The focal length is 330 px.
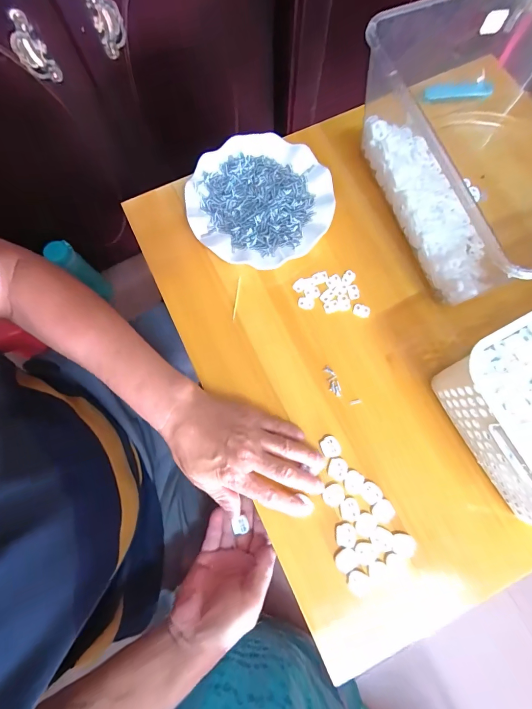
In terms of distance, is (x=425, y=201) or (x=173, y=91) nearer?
(x=425, y=201)

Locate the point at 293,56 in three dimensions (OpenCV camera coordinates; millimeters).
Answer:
(55, -589, 657)

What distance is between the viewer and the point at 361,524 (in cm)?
35.0

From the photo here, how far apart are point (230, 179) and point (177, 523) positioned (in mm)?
444

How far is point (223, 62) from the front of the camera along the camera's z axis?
616 millimetres

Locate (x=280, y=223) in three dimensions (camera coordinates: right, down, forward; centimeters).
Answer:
(1.8, -16.4, 41.6)

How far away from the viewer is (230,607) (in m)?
0.316

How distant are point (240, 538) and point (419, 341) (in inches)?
12.30

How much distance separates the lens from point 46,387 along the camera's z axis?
0.374 meters

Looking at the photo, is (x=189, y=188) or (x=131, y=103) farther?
(x=131, y=103)

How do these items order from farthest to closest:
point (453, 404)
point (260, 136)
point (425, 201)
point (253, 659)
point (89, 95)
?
1. point (89, 95)
2. point (253, 659)
3. point (260, 136)
4. point (425, 201)
5. point (453, 404)

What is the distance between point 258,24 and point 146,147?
12.32 inches

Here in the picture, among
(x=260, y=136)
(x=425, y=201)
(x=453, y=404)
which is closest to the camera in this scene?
(x=453, y=404)

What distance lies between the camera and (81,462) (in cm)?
31.4

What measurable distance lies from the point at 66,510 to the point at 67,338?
15.6 cm

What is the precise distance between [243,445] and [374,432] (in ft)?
0.538

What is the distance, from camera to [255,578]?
335mm

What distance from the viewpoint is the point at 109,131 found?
26.44 inches

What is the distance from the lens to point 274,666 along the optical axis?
47.6 cm

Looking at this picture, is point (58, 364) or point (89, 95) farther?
point (89, 95)

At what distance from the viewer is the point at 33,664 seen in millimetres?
222

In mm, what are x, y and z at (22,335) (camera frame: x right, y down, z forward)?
(-315, -24, 431)

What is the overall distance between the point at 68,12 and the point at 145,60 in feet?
0.398
